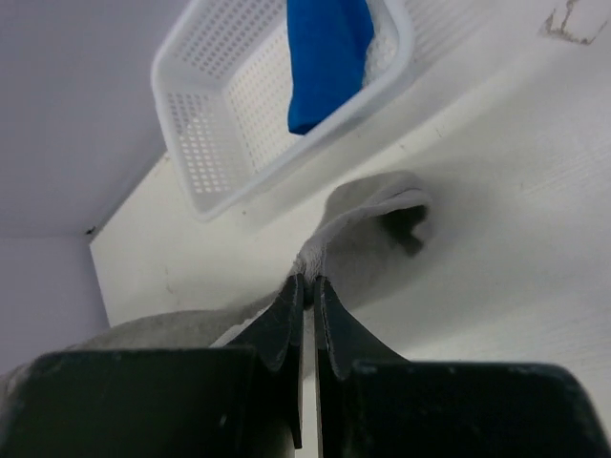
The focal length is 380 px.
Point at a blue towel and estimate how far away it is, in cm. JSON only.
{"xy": [329, 31], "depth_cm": 39.5}
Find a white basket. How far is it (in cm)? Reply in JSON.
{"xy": [221, 80], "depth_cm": 57.8}
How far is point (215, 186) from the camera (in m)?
0.53
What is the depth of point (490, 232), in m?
0.37
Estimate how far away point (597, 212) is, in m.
0.31
